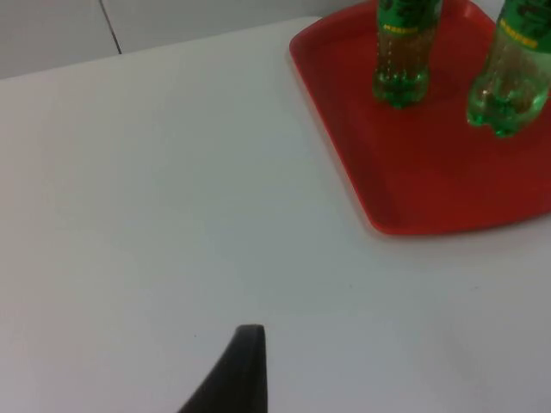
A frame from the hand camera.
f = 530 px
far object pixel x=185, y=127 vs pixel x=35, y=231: pixel x=185, y=127
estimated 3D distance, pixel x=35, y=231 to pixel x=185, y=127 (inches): 7.8
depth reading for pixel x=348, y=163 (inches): 21.5
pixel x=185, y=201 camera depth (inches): 21.4
